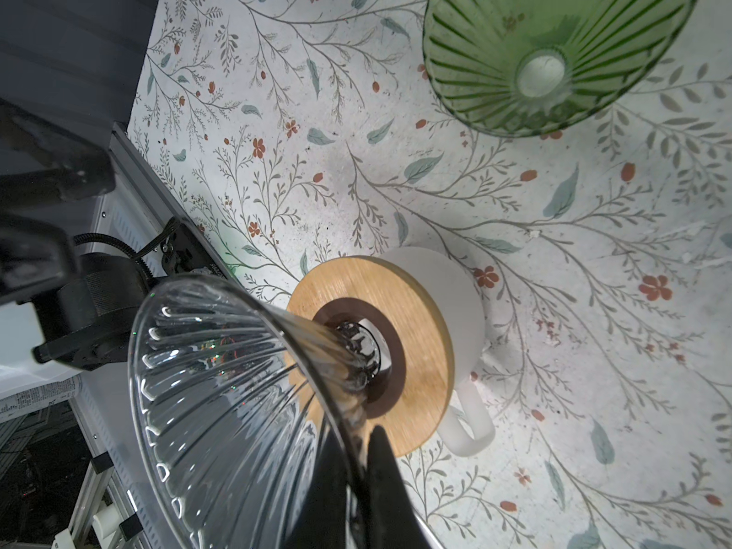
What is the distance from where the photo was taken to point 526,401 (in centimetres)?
21.5

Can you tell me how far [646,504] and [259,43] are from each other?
0.446 m

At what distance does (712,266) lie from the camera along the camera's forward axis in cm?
16.4

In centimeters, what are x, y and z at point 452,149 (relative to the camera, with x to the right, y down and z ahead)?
(6.1, -8.3, 21.9)

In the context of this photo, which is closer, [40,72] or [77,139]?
[77,139]

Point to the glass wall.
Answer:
(220,380)

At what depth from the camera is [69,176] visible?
0.334 feet

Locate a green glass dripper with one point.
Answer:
[544, 62]

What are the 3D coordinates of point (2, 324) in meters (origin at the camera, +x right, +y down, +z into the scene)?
(-0.266, 0.034, 0.219)

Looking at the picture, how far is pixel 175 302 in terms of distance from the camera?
0.104 m

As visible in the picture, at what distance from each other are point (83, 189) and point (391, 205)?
18.7cm

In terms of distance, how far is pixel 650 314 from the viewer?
0.178 meters

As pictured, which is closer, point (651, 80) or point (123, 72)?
point (651, 80)

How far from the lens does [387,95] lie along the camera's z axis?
0.782 ft

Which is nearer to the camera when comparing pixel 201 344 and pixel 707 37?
pixel 201 344

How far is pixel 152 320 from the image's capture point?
0.108 metres

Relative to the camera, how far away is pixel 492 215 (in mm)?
212

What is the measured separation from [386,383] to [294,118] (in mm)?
240

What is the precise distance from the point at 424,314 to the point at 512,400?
0.128m
